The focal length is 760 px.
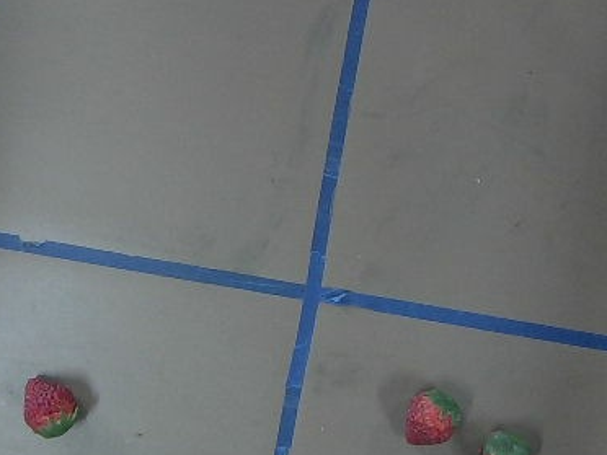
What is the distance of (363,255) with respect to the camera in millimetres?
488

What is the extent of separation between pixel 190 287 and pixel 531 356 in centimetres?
22.5

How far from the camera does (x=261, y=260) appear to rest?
48.6 cm

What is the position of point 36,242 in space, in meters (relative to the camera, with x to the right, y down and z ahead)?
(-0.170, 0.009, 0.482)

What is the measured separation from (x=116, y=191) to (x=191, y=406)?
147mm

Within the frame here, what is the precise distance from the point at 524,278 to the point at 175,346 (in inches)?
9.03

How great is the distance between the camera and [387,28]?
48.2 cm

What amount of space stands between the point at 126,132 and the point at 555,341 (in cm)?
30.7

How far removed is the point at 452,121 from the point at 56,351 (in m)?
0.29

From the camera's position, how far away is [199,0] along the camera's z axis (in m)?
0.48

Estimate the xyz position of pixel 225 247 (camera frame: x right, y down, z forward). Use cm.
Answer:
(-5.0, 1.3, 48.5)

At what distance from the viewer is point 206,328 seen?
1.599ft

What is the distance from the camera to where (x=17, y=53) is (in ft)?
1.56

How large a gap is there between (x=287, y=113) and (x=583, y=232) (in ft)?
0.67

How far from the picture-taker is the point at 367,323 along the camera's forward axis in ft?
1.61

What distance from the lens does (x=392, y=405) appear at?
1.618 ft

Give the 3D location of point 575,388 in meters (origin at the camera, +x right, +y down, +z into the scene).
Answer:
(0.177, 0.105, 0.496)

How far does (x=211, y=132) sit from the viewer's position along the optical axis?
482 mm
